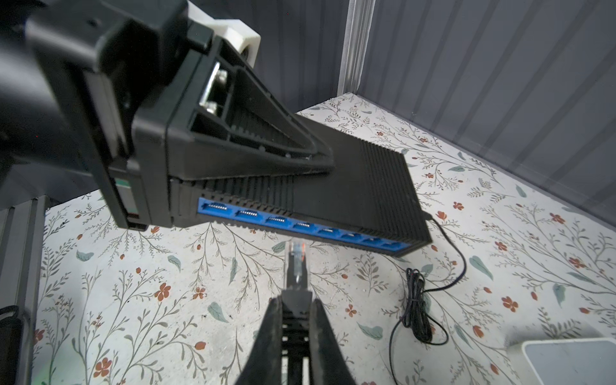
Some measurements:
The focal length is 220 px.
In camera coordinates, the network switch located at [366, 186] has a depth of 0.13 m.
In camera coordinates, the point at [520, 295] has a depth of 0.27 m.
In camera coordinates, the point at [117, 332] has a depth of 0.24 m.
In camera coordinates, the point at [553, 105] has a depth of 0.36 m.
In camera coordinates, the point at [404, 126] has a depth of 0.52 m.
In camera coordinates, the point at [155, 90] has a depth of 0.07 m.
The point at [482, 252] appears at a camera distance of 0.31 m.
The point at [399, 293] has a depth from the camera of 0.27 m.
